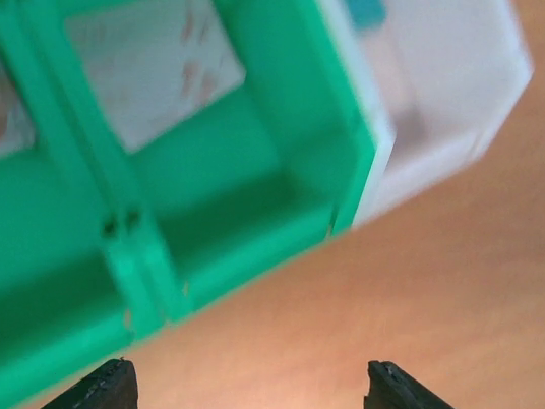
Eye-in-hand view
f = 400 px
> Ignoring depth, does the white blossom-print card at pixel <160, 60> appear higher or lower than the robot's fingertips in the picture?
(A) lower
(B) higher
B
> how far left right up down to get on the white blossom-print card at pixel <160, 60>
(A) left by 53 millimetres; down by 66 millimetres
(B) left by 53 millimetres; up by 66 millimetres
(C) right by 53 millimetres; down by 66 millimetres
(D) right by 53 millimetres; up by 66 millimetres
B
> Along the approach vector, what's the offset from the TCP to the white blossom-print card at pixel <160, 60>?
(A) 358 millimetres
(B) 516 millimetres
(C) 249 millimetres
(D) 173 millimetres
D
